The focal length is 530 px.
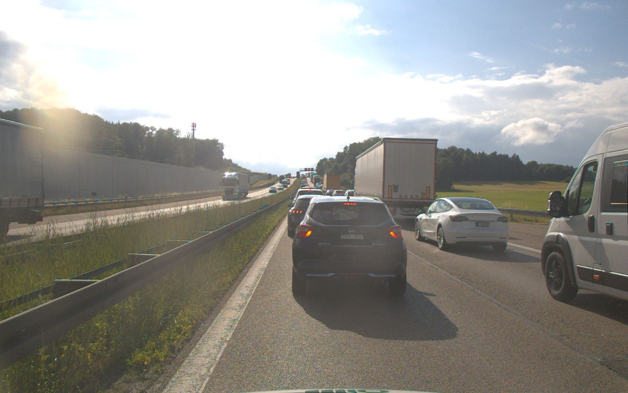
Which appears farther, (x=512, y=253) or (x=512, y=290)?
(x=512, y=253)

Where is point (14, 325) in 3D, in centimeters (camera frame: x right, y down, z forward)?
(-215, 88, 372)

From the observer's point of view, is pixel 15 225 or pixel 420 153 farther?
pixel 420 153

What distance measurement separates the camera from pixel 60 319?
398 centimetres

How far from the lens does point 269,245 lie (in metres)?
15.2

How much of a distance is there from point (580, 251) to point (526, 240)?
11.0 meters

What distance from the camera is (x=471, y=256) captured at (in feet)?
43.8

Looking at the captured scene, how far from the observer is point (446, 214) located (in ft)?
48.3

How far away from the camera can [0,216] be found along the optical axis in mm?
18163

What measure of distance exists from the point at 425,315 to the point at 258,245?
8420mm

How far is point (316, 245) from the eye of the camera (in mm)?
7464

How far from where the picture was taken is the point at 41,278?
17.7 ft

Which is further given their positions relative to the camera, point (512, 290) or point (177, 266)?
point (512, 290)

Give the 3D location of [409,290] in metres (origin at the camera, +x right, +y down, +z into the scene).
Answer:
(1.32, 1.35, 7.65)

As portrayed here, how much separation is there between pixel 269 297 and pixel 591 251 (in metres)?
4.48

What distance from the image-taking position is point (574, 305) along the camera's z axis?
24.4ft

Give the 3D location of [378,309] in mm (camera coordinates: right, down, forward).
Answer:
(786, 1466, 7015)

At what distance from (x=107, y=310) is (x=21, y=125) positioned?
17746 millimetres

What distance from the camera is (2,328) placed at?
3.31 meters

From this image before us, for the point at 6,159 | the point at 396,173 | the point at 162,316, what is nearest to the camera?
the point at 162,316

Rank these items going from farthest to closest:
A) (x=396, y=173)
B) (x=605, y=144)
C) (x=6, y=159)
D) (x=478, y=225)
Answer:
(x=396, y=173) > (x=6, y=159) > (x=478, y=225) > (x=605, y=144)

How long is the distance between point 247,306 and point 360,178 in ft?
94.3

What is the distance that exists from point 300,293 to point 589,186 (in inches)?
167
